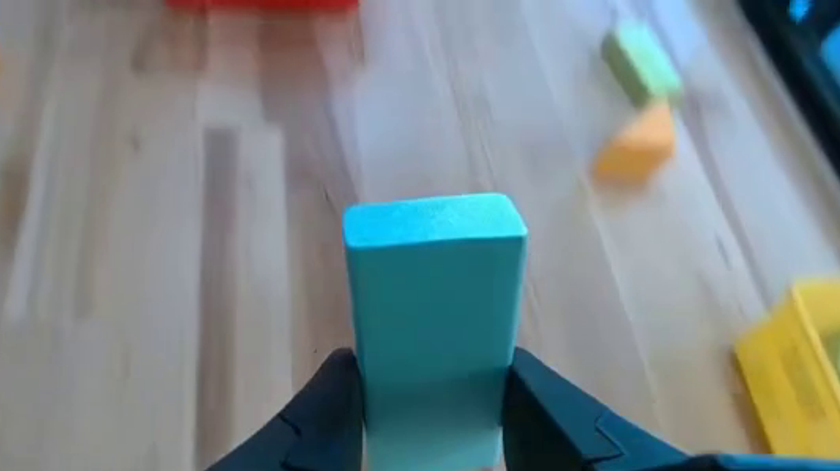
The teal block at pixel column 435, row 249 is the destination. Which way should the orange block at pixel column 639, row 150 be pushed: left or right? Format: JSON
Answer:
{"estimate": "left"}
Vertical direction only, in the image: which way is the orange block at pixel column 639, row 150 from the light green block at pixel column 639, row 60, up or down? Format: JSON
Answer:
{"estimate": "down"}
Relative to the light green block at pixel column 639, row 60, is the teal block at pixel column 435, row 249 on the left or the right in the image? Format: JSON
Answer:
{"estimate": "left"}
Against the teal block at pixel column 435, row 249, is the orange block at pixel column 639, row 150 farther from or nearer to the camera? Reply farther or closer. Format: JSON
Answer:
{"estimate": "farther"}
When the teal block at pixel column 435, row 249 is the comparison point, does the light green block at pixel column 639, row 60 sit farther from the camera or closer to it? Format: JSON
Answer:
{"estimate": "farther"}
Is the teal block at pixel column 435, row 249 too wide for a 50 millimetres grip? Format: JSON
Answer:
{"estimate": false}
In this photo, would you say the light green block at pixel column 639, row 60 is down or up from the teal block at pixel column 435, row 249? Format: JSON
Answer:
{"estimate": "up"}
